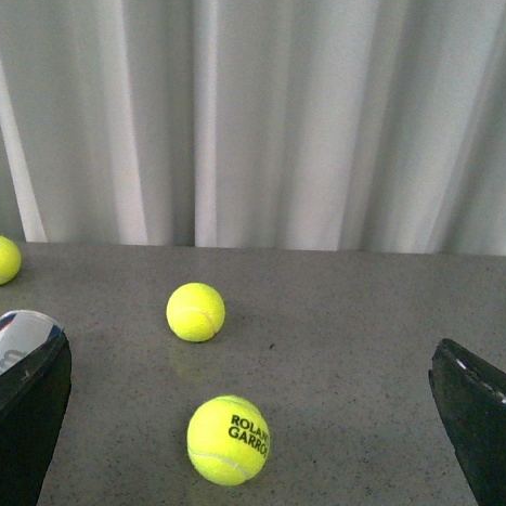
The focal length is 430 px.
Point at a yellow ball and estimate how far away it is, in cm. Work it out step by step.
Pixel: (228, 438)
Edges: (229, 396), (229, 484)
Size in the image = 484 - 396 = 88 px
True size ≈ 6.6 cm
Depth = focal length × true size / size in the image = 430 × 6.6 / 88 = 32.2 cm
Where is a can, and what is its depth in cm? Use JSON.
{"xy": [21, 329], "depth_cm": 39.3}
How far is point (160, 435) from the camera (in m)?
0.397
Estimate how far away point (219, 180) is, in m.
0.644
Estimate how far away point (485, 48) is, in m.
0.535
